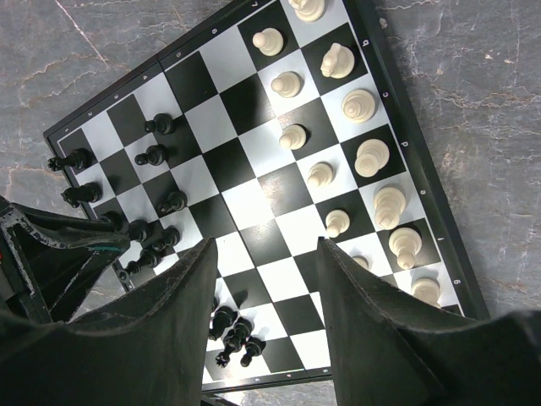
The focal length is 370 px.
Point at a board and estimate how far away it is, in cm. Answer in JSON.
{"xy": [255, 209], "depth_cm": 26.6}
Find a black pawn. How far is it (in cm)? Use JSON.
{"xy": [161, 124], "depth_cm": 26.7}
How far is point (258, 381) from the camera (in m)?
0.32
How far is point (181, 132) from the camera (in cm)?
26.9
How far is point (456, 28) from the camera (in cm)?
20.6
